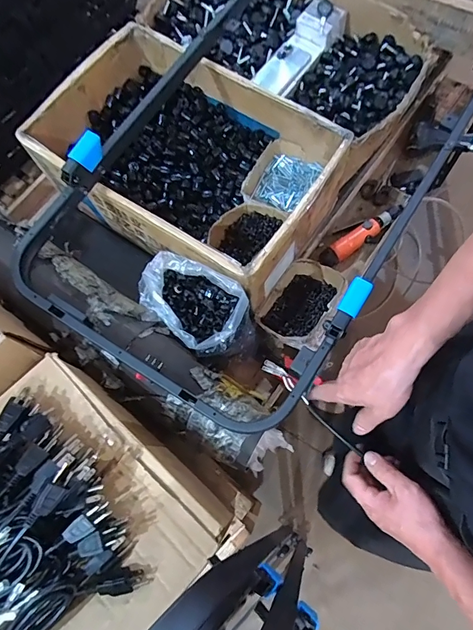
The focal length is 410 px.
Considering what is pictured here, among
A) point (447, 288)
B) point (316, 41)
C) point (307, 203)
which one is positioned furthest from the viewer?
point (316, 41)

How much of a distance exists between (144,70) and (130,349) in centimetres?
67.9

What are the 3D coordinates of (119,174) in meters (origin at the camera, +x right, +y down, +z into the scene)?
(-0.243, -0.290, 0.896)

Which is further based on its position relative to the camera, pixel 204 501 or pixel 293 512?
pixel 293 512

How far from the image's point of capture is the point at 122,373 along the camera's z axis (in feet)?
2.022

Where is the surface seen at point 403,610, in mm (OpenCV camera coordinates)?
(577, 1024, 1296)

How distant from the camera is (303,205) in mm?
697

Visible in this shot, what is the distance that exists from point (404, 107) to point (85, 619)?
990 mm

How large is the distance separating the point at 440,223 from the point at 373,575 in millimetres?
1304

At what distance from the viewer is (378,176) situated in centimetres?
96.6

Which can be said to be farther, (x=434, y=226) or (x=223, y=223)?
(x=434, y=226)

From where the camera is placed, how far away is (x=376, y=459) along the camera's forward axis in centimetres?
52.0

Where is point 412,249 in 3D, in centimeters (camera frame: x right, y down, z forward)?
(70.7, -25.8, 161.3)

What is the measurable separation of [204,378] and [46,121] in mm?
580

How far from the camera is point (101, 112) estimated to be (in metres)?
0.924

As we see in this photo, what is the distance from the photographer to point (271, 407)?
0.770m

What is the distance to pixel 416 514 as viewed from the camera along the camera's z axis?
1.518 ft

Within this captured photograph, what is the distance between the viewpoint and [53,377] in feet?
1.832

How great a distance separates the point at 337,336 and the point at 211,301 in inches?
9.00

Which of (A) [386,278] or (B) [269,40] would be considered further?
(A) [386,278]

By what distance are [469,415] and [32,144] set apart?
814 millimetres

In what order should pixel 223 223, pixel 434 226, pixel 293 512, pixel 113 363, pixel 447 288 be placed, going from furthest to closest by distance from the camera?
pixel 434 226
pixel 293 512
pixel 223 223
pixel 113 363
pixel 447 288

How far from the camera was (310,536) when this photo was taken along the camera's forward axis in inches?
49.89
